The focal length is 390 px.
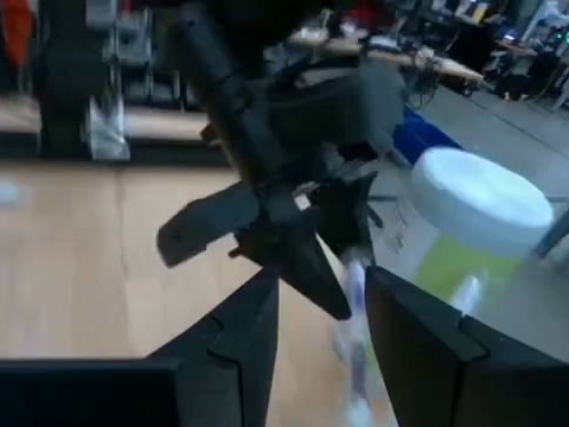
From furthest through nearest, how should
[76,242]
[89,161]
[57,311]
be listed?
[89,161] > [76,242] > [57,311]

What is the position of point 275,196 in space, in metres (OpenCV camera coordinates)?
(-0.005, -0.009, 0.203)

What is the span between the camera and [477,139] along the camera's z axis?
11.842ft

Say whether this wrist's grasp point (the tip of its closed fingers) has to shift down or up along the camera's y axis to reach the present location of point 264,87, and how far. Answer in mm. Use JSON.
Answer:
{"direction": "up", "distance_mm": 90}

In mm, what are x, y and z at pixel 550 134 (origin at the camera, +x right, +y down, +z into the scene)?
(3149, -933, 4499)

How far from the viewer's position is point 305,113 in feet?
0.662

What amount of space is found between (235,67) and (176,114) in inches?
20.62

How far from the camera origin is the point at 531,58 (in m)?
4.776

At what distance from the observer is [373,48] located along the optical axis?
237.0cm

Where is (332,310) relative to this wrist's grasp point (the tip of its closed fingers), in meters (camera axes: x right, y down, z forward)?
(0.018, 0.038, 0.115)

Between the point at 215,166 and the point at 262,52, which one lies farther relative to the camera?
the point at 215,166

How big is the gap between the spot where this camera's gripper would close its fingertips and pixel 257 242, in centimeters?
10.4

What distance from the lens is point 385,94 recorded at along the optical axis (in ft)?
0.644

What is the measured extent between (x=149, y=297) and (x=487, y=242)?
0.306 metres

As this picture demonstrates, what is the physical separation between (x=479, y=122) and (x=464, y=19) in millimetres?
1182

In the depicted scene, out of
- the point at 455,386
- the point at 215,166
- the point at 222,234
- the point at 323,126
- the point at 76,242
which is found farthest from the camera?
the point at 215,166

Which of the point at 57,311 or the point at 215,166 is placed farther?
the point at 215,166

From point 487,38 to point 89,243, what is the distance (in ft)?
16.025

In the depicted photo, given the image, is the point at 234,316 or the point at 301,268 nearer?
the point at 234,316

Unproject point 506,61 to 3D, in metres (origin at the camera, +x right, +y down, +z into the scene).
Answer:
(2.845, -1.951, 4.871)

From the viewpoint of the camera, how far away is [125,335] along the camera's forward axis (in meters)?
0.342

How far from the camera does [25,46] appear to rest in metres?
0.410

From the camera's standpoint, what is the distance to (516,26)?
4.653 meters

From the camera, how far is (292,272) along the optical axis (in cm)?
21.9

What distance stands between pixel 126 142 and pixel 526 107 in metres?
5.919

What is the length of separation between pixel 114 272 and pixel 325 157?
284 mm

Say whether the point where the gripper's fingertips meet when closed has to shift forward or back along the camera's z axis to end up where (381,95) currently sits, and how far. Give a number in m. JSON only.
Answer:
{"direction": "forward", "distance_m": 0.084}
